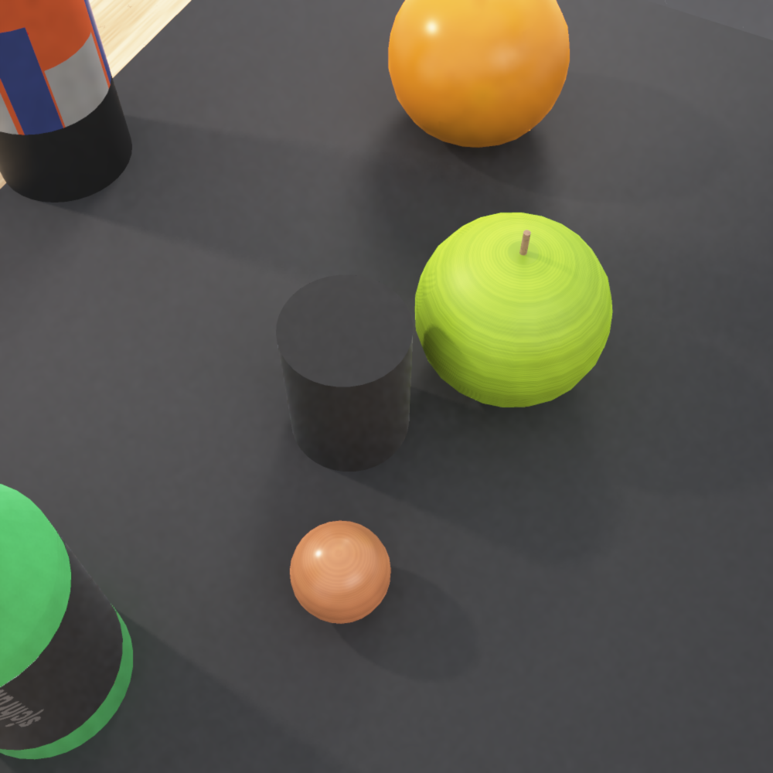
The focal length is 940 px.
* **farther object (the ball @ x=340, y=572 | the surface at x=80, y=133):** the surface at x=80, y=133
* **range to the surface at x=467, y=265:** 32 cm
* **farther from lens, the surface at x=303, y=126 or the surface at x=500, y=218:** the surface at x=303, y=126
* **the surface at x=126, y=73 depth from viewpoint:** 46 cm
* **farther from camera (the surface at x=166, y=1 vs the surface at x=1, y=20):** the surface at x=166, y=1
* **distance between the surface at x=80, y=133 and the ball @ x=340, y=572:** 22 cm
